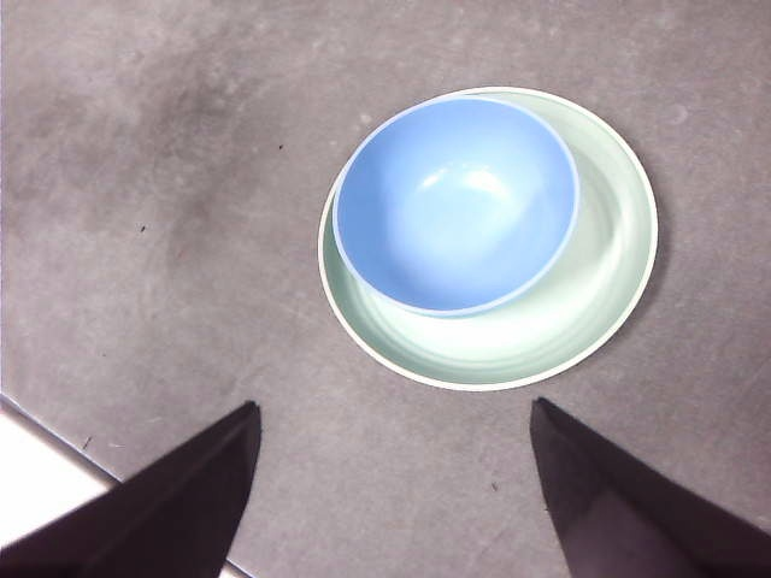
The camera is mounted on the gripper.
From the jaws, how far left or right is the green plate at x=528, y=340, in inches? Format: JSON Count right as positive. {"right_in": 3.1}
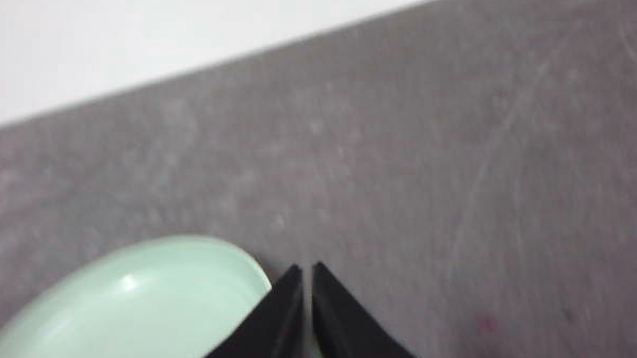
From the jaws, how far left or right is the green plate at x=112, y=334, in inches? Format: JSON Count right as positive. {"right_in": -5.0}
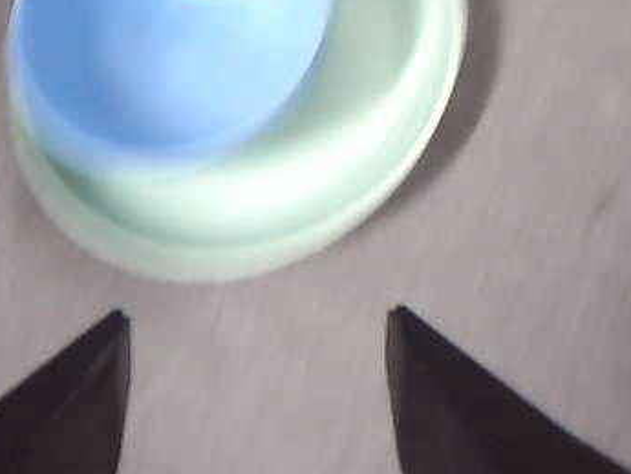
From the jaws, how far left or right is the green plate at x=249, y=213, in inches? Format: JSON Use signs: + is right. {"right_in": -0.1}
